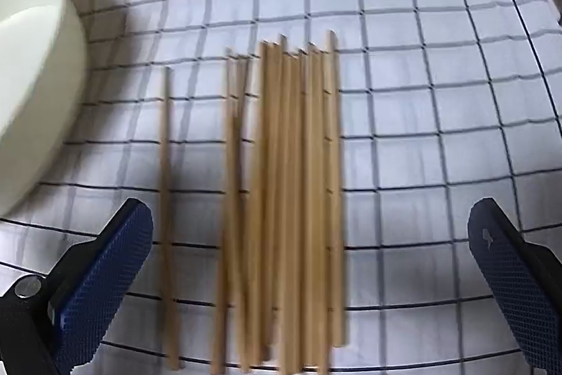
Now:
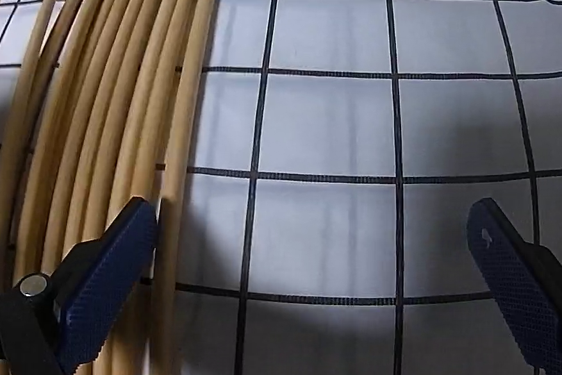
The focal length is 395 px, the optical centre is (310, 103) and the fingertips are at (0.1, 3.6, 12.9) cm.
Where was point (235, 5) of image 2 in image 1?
[348, 99]
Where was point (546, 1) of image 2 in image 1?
[520, 78]
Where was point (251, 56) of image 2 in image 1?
[363, 129]
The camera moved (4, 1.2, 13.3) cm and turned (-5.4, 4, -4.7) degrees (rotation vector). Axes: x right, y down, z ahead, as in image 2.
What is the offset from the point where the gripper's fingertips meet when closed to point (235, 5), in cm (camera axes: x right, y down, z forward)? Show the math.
Same point in image 1: (348, 99)
Lens distortion: small
Corrected for the turn = (348, 99) rotated by (5.4, -4, 4.7) degrees = (322, 64)
Parallax in x = 322 - 235 = 87 px
Pixels from centre = 322 - 310 = 12 px
Depth = (focal length × move right - pixels from centre × move ahead) / parallax = (395 × 4 - 12 × 13.3) / 87 = (1580 - 159.6) / 87 = 1420.4 / 87 = 16.3 cm
Right of the camera ≈ -3.2 cm
Down from the camera ≈ -4.2 cm
Offset = (right, down, depth) - fingertips = (-3.2, -4.2, 16.3) - (0.1, 3.6, 12.9) = (-3.3, -7.8, 3.4) cm
Between the fingers? no
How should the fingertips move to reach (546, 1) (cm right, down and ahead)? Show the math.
Same point in image 1: (520, 78)
Lens distortion: too large to triangulate
Depth by eye ≈ 14.7 cm
Right of the camera ≈ 10.4 cm
Down from the camera ≈ -4.5 cm
Offset = (right, down, depth) - fingertips = (10.4, -4.5, 14.7) - (0.1, 3.6, 12.9) = (10.3, -8.1, 1.8) cm
Between the fingers? no
